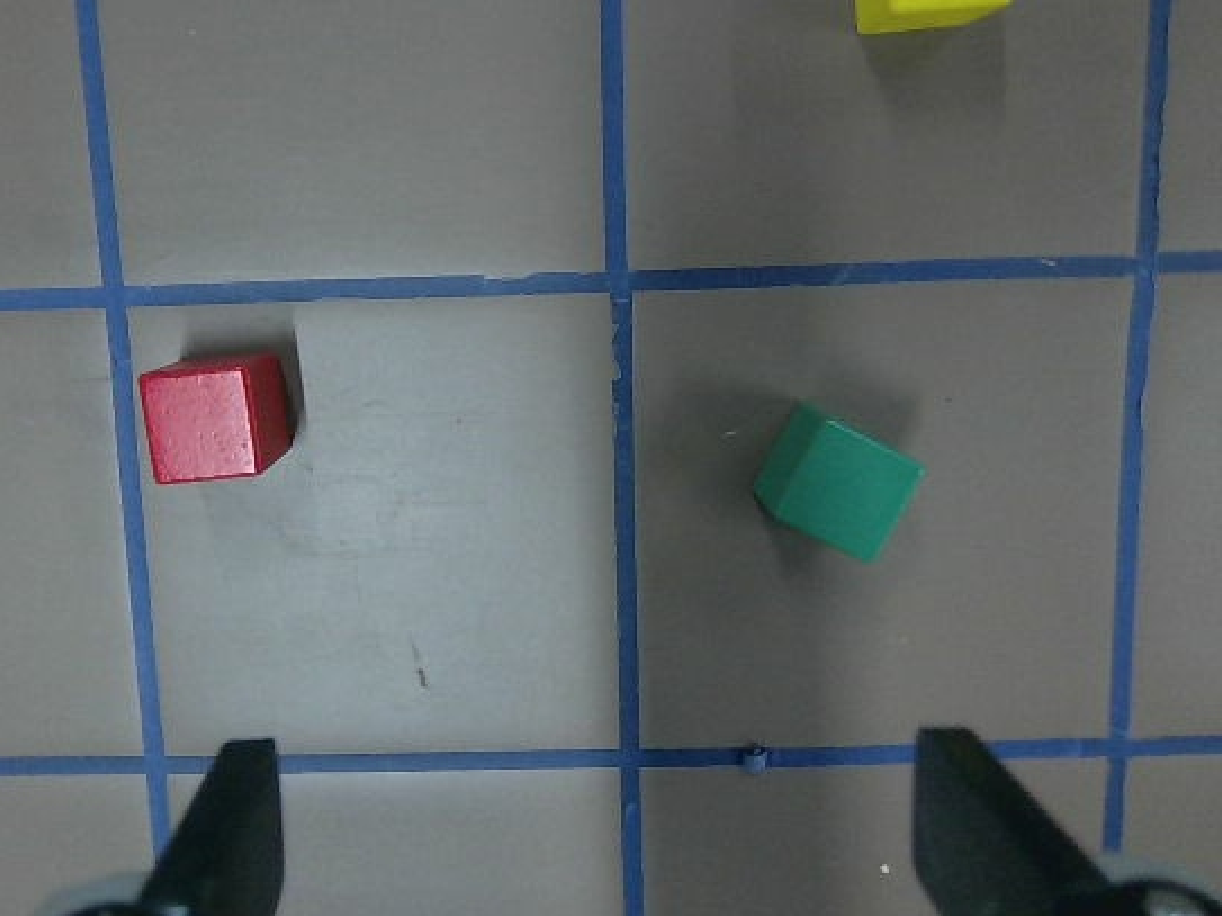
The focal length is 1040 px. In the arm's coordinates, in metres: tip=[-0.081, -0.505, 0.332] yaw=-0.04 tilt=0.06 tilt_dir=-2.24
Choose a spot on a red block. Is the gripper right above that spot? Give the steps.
Red block: pixel (214, 412)
Going straight down, the gripper lands at: (558, 397)
Error right in the picture ≈ -0.144 m
Error up in the picture ≈ 0.003 m
Picture right, in the arm's axes = (cos(yaw), sin(yaw)) = (cos(-0.04), sin(-0.04)) = (0.999, -0.040)
Picture up, in the arm's axes = (-sin(yaw), cos(yaw)) = (0.040, 0.999)
Move = error right * picture right + error up * picture up = -0.144 * (0.999, -0.040) + 0.003 * (0.040, 0.999) = (-0.144, 0.009) m
New position = tip + move = (-0.081, -0.505) + (-0.144, 0.009) = (-0.225, -0.496) m
Distance to move = sqrt((-0.144)^2 + 0.009^2) = 0.144 m
Lined up (within 0.02 m)? 0.144 >= 0.02, so no
